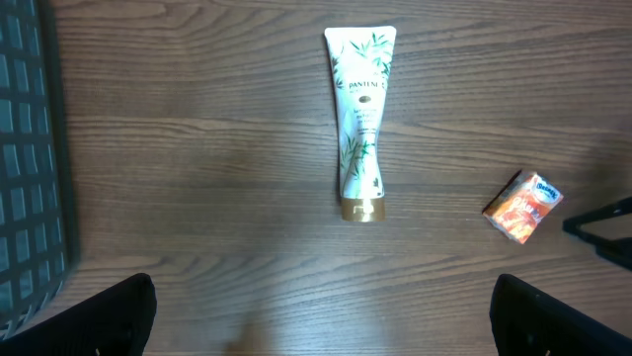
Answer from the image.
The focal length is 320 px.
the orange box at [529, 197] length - 7.4 cm
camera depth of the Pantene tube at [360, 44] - 34.4 cm
